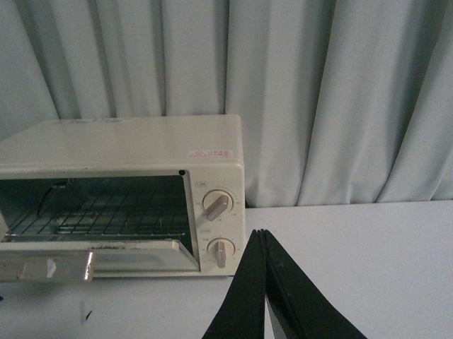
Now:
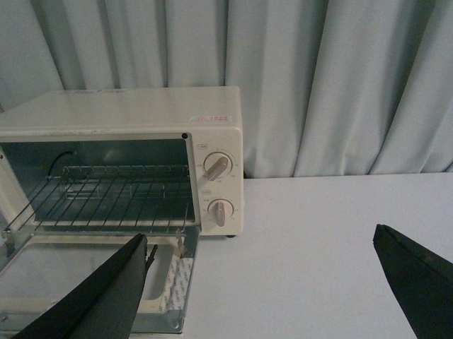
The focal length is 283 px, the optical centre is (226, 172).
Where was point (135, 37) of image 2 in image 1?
[132, 66]
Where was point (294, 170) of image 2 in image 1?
[298, 198]
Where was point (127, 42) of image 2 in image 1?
[124, 71]
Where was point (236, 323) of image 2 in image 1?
out of view
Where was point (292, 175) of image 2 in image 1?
[296, 204]
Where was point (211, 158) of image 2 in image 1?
[211, 196]
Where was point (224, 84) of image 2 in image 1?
[225, 111]
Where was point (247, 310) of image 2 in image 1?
out of view
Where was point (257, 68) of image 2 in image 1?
[259, 97]
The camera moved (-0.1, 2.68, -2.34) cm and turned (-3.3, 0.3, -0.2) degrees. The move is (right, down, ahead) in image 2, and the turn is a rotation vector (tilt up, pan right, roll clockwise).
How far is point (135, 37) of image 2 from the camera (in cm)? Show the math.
Match in image 1: (132, 66)
Lens distortion: small
Without the rotation = (132, 66) rotated by (3.3, -0.3, 0.2) degrees = (128, 46)
Shift in y = 46 - 37 = 9 px, too small to triangulate
Depth ~ 45.2 cm
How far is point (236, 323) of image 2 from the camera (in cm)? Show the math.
Match in image 1: out of view, so can't triangulate
Depth ~ 33.6 cm
